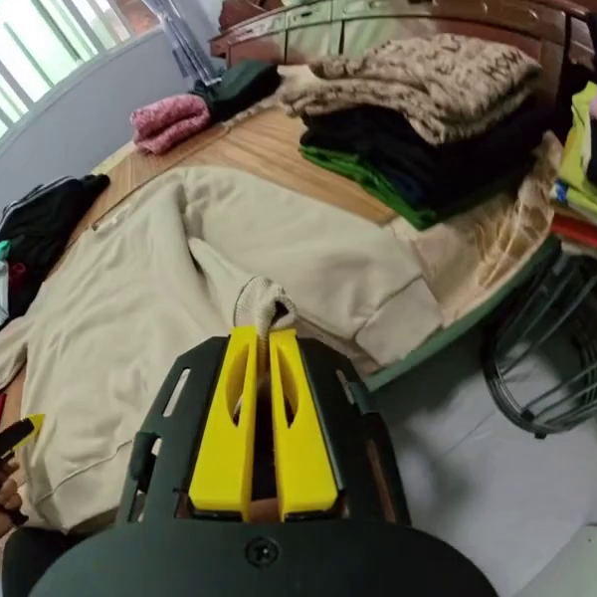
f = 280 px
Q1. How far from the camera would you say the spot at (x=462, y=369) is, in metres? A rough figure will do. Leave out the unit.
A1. 0.90

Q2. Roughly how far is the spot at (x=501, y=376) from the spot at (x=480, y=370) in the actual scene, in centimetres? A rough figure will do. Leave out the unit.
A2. 14

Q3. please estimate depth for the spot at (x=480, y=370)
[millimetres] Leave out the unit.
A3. 872

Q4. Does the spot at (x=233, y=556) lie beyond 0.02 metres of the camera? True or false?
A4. true

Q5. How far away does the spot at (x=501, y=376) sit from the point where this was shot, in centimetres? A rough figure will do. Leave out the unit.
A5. 73

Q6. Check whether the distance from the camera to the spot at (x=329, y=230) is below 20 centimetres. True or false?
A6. false

